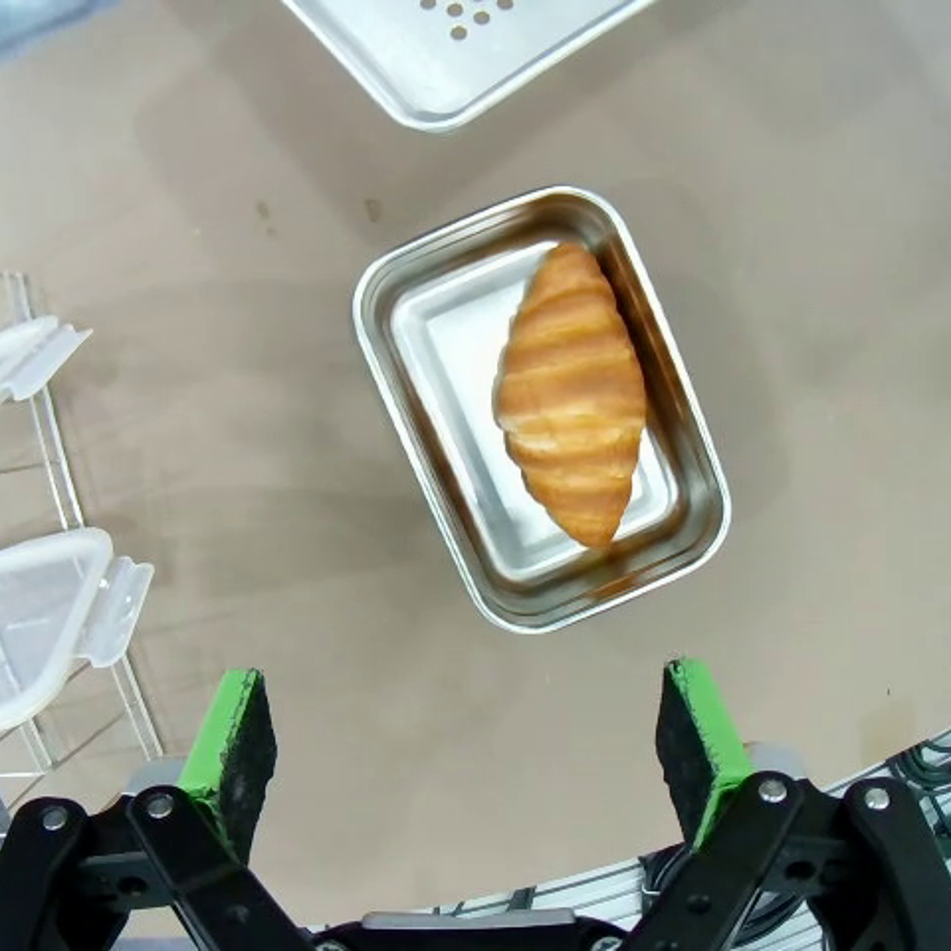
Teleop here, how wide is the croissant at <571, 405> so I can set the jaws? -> Just about 2.7 inches.
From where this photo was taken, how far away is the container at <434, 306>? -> About 14.0 inches.
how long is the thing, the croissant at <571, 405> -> Maybe 5.6 inches.
